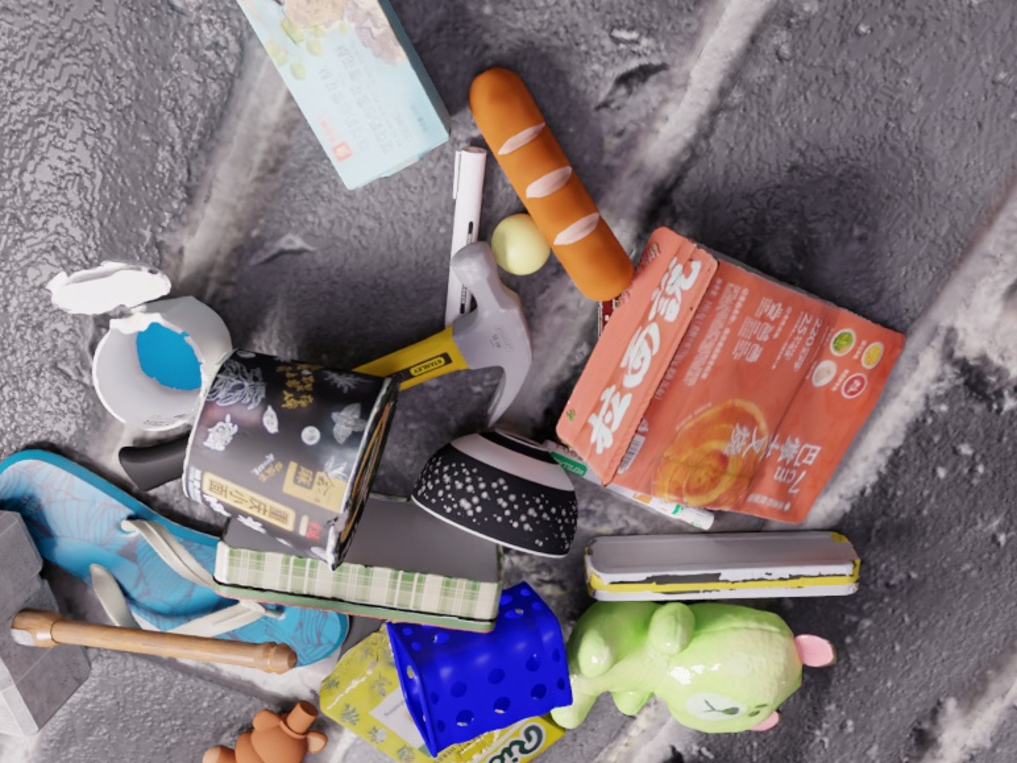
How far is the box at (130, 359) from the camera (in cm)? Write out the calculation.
Edges: (109, 261), (187, 425)
Physical size across the view ≈ 11.8 cm
Size in pixels = √((187 − 109)² + (425 − 261)²) = 182 px
Focal length ≈ 1210 px
Depth = focal length × physical size / size in pixels = 1210 × 11.8 / 182 = 78.5 cm
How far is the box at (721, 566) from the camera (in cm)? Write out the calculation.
Edges: (585, 569), (859, 562)
Physical size across the view ≈ 21.2 cm
Size in pixels = √((859 − 585)² + (569 − 562)²) = 274 px
Depth = focal length × physical size / size in pixels = 1210 × 21.2 / 274 = 93.6 cm
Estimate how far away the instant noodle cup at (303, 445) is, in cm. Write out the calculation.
Edges: (364, 374), (302, 554)
Physical size across the view ≈ 12.6 cm
Size in pixels = √((364 − 302)² + (554 − 374)²) = 190 px
Depth = focal length × physical size / size in pixels = 1210 × 12.6 / 190 = 80.2 cm
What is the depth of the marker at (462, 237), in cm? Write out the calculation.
Edges: (471, 146), (461, 315)
Physical size across the view ≈ 11.5 cm
Size in pixels = √((471 − 461)² + (315 − 146)²) = 169 px
Depth = focal length × physical size / size in pixels = 1210 × 11.5 / 169 = 82.3 cm
